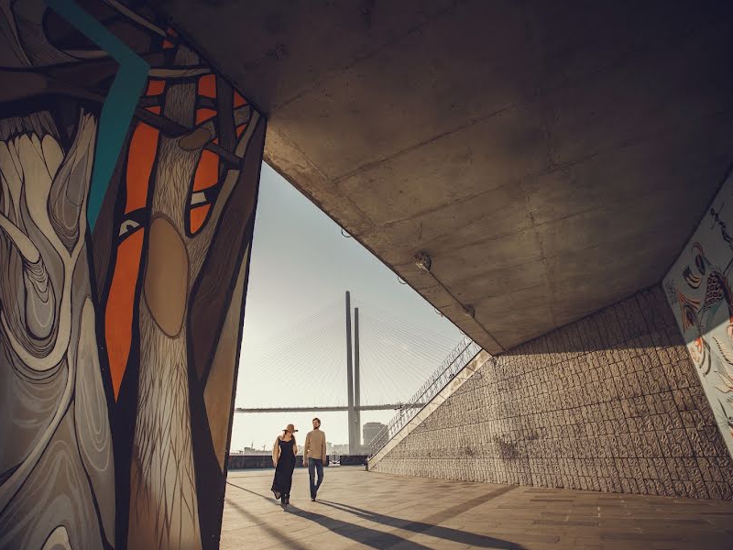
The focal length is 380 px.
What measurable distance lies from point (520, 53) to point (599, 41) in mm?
596

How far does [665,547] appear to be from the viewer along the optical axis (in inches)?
121

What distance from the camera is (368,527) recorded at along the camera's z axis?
410 cm

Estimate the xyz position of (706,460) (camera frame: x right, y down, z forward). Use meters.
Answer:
(5.41, 2.95, 6.29)

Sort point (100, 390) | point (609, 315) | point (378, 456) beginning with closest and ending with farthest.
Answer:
point (100, 390) < point (609, 315) < point (378, 456)

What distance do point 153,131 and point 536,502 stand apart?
7015mm

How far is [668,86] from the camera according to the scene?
3.49 meters

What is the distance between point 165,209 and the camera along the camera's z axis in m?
2.55

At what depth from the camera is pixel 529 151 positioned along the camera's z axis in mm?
4049

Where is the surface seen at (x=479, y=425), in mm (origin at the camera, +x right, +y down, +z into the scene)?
(3198, 4288, 10963)

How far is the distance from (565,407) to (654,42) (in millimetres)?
7702

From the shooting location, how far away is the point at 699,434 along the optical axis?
6.43 meters

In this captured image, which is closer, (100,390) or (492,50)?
(100,390)

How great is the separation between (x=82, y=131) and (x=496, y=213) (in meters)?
4.37

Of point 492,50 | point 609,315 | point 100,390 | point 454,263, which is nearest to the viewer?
point 100,390

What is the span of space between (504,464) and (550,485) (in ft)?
4.40

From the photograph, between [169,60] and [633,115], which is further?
[633,115]

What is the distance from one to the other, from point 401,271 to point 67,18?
4.93 meters

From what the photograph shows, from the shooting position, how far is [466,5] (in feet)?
8.96

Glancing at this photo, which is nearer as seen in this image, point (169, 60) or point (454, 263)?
point (169, 60)

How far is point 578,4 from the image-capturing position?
2.77 meters

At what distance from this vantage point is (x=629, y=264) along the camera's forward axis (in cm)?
661

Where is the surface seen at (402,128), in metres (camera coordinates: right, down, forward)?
(0.34, -1.42, 3.69)
